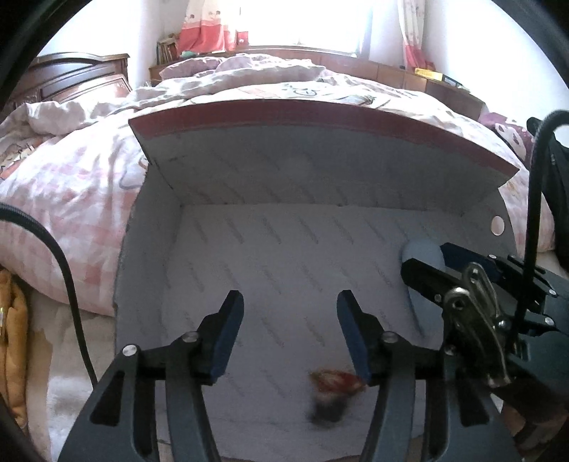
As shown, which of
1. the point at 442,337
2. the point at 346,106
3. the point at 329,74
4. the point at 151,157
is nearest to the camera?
the point at 346,106

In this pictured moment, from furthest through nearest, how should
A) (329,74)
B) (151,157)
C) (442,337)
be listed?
(329,74) → (442,337) → (151,157)

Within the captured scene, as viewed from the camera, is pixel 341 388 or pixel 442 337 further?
pixel 442 337

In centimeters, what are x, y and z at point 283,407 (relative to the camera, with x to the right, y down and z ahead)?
(-0.3, 10.9, 11.0)

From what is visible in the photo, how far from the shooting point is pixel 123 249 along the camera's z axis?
93 mm

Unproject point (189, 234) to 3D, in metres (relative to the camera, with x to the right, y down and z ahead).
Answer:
(-0.076, -0.003, 0.153)

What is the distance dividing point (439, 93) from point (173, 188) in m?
2.452

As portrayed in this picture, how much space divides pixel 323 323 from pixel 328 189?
9.2cm

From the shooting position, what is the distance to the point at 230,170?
5.06 inches

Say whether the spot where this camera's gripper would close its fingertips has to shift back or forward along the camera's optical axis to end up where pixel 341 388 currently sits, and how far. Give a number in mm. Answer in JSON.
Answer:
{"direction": "back", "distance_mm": 25}

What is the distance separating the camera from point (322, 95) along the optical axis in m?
0.257

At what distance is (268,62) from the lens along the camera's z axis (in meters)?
0.752

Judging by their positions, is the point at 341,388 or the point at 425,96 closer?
the point at 341,388

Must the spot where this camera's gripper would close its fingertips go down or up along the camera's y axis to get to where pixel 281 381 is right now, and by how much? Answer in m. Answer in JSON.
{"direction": "down", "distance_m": 0.057}

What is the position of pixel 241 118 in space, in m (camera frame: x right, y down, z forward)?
(-0.023, -0.057, 0.092)

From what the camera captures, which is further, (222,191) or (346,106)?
(222,191)

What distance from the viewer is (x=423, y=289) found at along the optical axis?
11.2cm

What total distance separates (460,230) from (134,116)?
19.21 inches

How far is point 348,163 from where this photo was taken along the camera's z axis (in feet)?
0.409

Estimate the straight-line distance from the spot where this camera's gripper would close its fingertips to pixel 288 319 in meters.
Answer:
0.018

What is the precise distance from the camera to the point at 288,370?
12.1 cm

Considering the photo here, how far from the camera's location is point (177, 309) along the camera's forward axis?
132 millimetres

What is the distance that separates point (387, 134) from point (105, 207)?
0.227 meters

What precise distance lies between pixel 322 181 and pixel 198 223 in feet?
0.319

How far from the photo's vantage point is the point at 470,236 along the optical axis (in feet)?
0.541

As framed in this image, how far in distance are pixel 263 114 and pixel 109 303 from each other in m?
0.183

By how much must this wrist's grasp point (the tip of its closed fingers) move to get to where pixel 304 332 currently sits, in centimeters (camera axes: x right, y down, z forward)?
(1.0, 2.6, 0.1)
